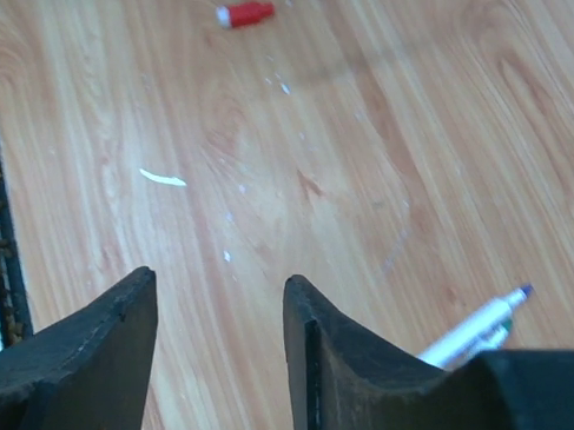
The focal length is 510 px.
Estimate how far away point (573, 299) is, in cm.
29.8
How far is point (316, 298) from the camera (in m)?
0.119
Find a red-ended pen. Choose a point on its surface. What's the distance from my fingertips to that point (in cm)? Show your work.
Where the fingertips would meet: pixel (218, 284), depth: about 14.9 cm
Red-ended pen: pixel (235, 14), depth: about 36.4 cm
Ahead = object depth - fingertip depth = 36.4 - 14.9 = 21.5 cm
Right of the fingertips: about 0.3 cm
Down from the fingertips: about -16.9 cm
Total distance = sqrt(ahead^2 + right^2 + down^2) = sqrt(21.5^2 + 0.3^2 + (-16.9)^2) = 27.3 cm
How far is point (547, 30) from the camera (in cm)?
34.4
